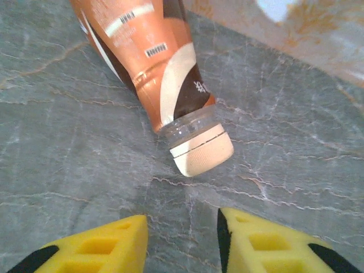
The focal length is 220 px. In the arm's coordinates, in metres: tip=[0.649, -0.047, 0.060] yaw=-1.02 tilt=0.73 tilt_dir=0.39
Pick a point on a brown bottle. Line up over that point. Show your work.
Brown bottle: at (153, 68)
Spot straight below the gripper: (173, 213)
Gap right in the picture: about -0.014 m
Gap up in the picture: about 0.066 m
Picture right, in the arm's axes = (cos(yaw), sin(yaw)) = (cos(-1.02), sin(-1.02)) = (0.523, -0.852)
Picture up, in the arm's axes = (-sin(yaw), cos(yaw)) = (0.852, 0.523)
Move = gap right * picture right + gap up * picture up = -0.014 * (0.523, -0.852) + 0.066 * (0.852, 0.523) = (0.049, 0.046) m
New position = tip + move = (0.649, -0.047) + (0.049, 0.046) = (0.698, -0.001) m
Distance to move = sqrt(0.049^2 + 0.046^2) = 0.067 m
Already lined up (within 0.02 m)? 0.067 >= 0.02, so no
